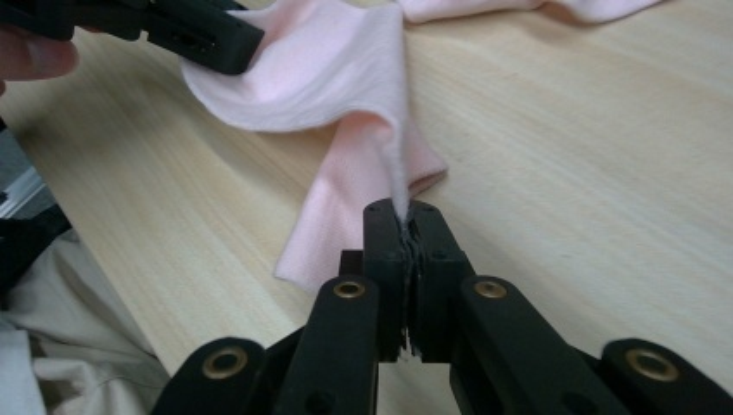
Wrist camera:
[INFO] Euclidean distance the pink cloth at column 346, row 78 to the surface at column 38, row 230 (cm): 24.1
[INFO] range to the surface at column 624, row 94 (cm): 12.8
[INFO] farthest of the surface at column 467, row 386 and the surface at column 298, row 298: surface at column 298, row 298
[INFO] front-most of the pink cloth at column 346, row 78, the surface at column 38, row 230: pink cloth at column 346, row 78
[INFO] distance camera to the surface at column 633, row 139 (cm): 12.2
